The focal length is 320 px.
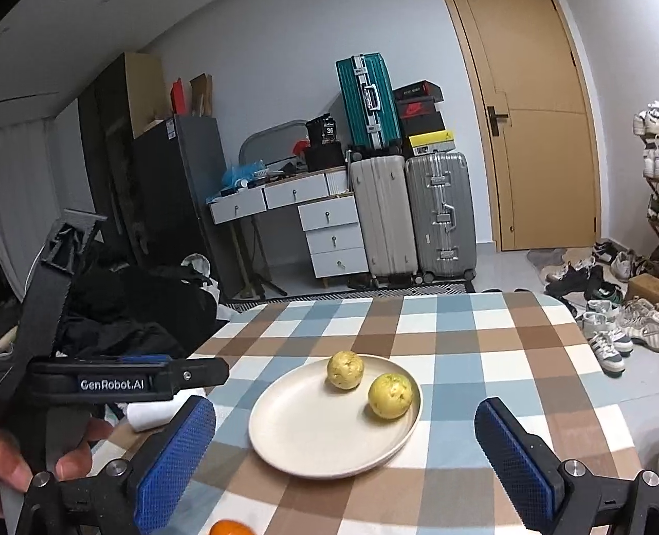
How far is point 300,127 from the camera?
1979 mm

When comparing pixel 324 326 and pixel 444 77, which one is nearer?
pixel 324 326

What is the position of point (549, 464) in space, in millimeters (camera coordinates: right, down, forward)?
(58, 49, 55)

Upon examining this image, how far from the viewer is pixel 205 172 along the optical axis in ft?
6.468

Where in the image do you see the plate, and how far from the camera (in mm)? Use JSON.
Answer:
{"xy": [310, 437], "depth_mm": 303}

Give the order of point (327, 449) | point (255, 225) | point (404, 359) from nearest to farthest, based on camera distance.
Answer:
point (327, 449)
point (404, 359)
point (255, 225)

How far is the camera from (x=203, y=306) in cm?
88.5

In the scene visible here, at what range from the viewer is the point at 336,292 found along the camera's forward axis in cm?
186.9

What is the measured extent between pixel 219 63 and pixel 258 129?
0.715 m

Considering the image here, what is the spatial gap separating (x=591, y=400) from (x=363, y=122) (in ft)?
5.411

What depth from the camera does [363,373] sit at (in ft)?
1.209

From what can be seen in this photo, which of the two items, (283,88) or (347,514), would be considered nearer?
(347,514)

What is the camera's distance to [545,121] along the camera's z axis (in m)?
1.595

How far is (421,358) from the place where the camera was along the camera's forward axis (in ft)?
1.319

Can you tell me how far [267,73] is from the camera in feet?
6.422

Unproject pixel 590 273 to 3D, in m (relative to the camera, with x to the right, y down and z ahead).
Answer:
(1.274, -0.028, 1.164)

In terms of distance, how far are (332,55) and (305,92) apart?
13.18 inches

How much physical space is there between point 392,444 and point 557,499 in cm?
25.0
